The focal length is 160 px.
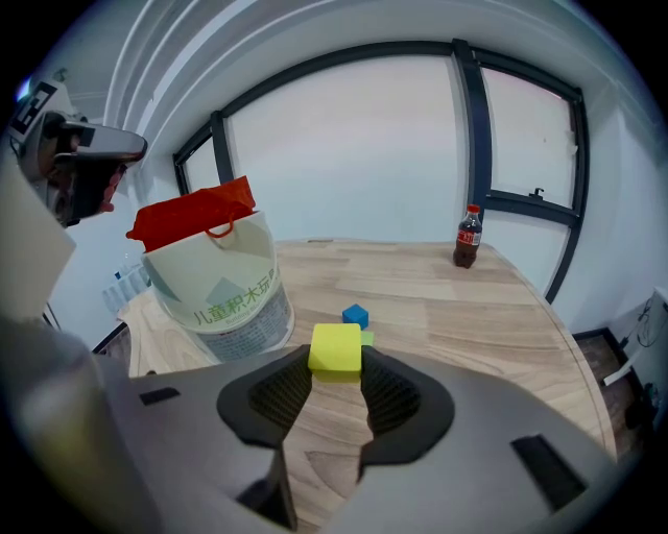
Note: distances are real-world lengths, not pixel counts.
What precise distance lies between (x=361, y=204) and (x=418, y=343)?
0.85 metres

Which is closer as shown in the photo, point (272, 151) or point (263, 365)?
point (263, 365)

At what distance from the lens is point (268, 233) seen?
206 millimetres

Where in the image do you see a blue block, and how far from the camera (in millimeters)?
(355, 314), 233 millimeters

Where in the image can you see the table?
(491, 312)

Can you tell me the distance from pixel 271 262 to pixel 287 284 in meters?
0.20

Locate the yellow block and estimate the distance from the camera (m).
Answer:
[335, 347], 0.103 m

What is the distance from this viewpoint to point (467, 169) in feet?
1.94

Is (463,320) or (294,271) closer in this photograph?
(463,320)

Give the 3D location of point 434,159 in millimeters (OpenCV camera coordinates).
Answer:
(511, -570, 637)

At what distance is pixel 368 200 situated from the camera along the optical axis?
33.98 inches

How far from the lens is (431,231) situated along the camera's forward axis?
2.693 feet

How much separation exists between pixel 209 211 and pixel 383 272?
1.184ft

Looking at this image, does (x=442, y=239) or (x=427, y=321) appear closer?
(x=427, y=321)

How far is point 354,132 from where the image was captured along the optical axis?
0.70 meters

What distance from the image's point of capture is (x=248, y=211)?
0.16 metres

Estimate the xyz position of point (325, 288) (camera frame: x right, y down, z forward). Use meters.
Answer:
(-0.024, 0.044, 0.356)

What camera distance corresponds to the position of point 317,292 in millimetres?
344

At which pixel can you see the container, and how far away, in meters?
(214,296), 0.136 meters

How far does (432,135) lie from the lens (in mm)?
581

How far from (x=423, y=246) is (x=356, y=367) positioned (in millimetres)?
515
